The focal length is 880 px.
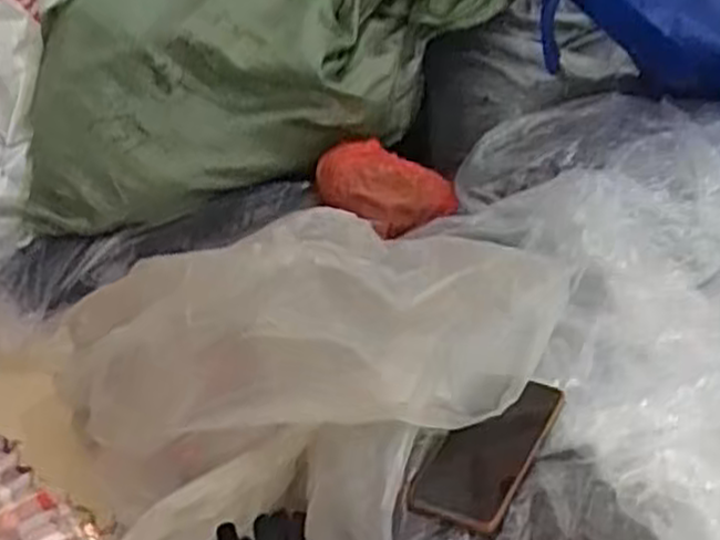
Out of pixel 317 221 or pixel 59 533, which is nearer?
pixel 59 533

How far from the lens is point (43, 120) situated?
1.291 metres

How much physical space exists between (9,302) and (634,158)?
33.04 inches

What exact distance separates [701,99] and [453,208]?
40.2 cm

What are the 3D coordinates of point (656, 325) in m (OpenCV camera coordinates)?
(0.290, 0.055, 0.853)

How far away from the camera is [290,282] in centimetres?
82.0

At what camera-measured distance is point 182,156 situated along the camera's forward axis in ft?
4.086

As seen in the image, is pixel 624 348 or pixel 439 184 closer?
pixel 624 348

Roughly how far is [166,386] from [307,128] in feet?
1.620

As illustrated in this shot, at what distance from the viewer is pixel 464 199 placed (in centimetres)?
109.1

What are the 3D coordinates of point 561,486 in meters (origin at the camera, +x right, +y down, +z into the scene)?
(0.161, 0.173, 0.692)

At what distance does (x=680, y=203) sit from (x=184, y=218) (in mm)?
655

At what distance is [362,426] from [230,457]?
5.70 inches

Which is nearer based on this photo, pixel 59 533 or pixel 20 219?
pixel 59 533

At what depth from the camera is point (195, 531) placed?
0.816m

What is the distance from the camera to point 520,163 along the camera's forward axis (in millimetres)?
1120

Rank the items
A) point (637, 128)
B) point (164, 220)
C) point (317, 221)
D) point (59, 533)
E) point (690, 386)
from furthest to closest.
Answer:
point (164, 220) → point (637, 128) → point (317, 221) → point (690, 386) → point (59, 533)

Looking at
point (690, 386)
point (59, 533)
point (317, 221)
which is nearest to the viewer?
point (59, 533)

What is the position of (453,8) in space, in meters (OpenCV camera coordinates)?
(0.137, -0.383, 1.303)

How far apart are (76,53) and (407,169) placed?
53.9cm

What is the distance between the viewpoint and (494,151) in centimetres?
119.9

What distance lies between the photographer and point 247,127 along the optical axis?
1.251 metres

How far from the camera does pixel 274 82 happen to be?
47.99 inches
